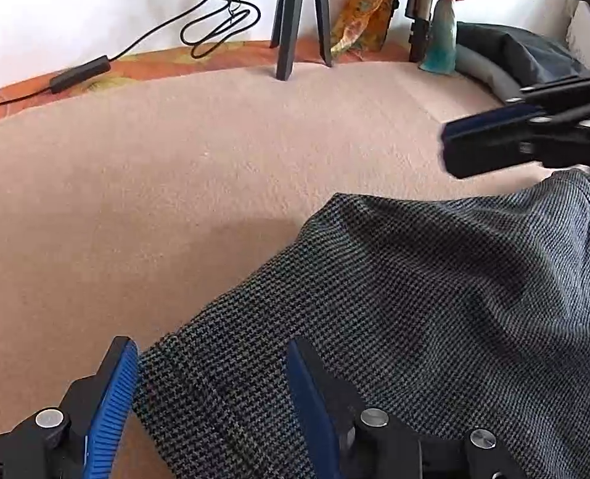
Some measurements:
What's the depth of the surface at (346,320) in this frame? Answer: 6.9in.
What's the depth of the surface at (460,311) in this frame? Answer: 7.2in.
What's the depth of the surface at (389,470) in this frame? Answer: 2.6in.
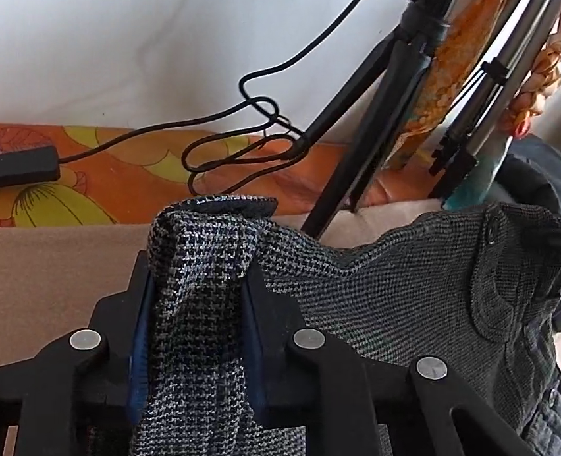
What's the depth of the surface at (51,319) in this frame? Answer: 7.2in.
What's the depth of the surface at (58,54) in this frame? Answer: 8.7in.
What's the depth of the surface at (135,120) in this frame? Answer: 11.6in.
